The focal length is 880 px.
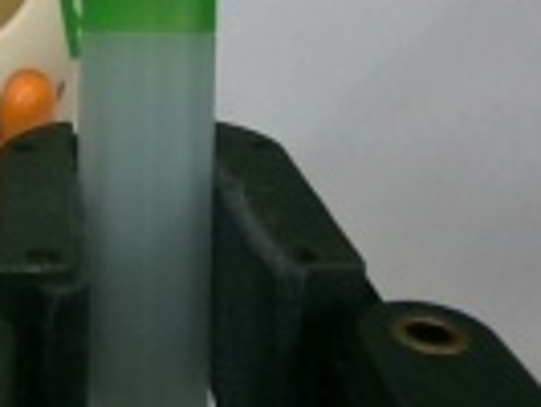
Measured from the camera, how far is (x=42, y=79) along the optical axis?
0.603 ft

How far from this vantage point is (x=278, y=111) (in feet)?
1.054

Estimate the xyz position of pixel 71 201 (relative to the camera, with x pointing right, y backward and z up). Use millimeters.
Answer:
(-19, -85, 0)

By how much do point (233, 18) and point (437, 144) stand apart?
8.7 centimetres

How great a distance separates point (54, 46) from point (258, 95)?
14.0cm

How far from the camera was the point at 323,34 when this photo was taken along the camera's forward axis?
1.146 feet

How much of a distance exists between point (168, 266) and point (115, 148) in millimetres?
13

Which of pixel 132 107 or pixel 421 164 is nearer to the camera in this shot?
pixel 132 107

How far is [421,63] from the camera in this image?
1.158 feet

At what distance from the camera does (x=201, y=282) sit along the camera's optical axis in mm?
91

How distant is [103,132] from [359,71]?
0.260 meters

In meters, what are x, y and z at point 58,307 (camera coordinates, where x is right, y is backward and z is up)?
(-0.017, -0.071, -0.009)

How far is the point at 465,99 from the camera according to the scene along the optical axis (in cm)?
34.7

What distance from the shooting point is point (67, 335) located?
0.236 ft

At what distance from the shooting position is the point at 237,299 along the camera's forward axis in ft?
0.277

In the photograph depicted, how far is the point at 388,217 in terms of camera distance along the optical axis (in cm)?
30.7

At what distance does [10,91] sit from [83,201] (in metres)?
0.098

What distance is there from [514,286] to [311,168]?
7.2cm

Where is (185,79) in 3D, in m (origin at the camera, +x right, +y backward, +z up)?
(-0.009, -0.093, 0.013)
